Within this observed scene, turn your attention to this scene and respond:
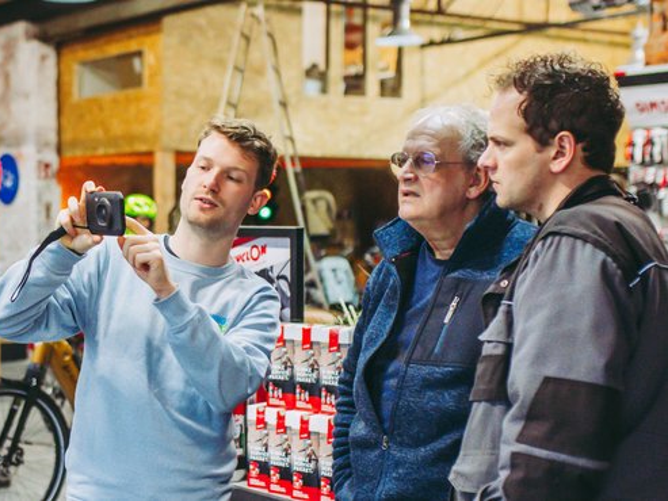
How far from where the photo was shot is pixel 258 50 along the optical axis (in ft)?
48.6

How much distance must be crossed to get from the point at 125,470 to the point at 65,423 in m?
4.00

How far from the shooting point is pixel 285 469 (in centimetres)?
329

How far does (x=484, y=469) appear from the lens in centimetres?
189

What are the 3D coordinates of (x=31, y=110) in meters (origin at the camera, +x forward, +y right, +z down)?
(14.75, -4.00, -1.86)

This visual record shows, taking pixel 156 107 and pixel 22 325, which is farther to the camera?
pixel 156 107

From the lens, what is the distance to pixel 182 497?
233 cm

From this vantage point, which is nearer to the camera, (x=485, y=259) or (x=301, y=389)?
(x=485, y=259)

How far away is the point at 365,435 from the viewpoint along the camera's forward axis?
2.49 m

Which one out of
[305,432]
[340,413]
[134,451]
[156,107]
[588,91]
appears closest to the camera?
[588,91]

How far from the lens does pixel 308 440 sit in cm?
323

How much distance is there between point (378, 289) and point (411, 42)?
10.5 meters

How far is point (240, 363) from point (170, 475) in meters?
0.29

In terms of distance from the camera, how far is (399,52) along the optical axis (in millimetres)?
16876

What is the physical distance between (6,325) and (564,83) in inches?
50.9

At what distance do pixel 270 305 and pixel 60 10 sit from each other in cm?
1252

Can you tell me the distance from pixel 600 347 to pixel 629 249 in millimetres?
176

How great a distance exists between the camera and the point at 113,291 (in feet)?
8.01

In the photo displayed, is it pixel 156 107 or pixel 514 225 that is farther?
pixel 156 107

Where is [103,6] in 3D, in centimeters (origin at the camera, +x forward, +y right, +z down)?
(1378, -285, -303)

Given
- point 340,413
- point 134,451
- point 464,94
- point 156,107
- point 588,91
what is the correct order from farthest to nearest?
point 464,94, point 156,107, point 340,413, point 134,451, point 588,91

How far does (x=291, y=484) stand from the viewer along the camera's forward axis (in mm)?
3281

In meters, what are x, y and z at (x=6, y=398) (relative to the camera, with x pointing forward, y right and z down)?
(6.28, -1.85, 0.84)
